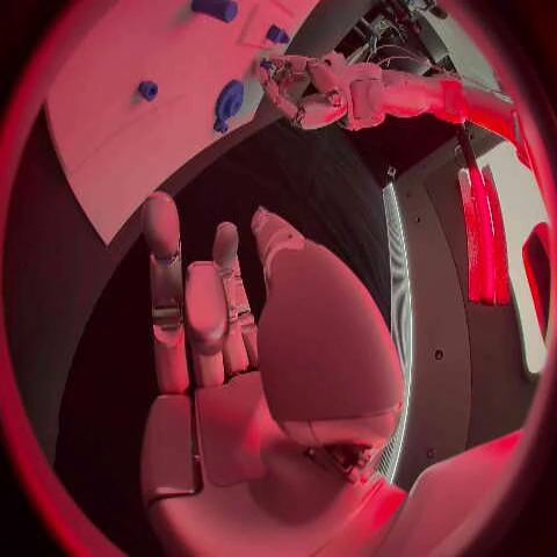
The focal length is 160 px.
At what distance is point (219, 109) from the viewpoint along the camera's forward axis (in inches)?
7.19

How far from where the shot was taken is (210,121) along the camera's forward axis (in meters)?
0.196

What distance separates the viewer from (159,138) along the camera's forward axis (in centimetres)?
12.7

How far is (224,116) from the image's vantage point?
200mm
